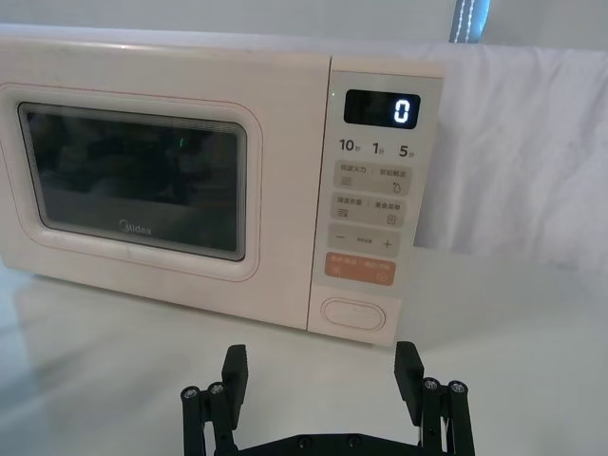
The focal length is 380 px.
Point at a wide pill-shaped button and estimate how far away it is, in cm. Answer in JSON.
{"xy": [351, 313], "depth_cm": 33.9}
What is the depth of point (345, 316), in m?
0.342
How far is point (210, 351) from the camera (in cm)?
34.3
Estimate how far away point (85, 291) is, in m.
0.414
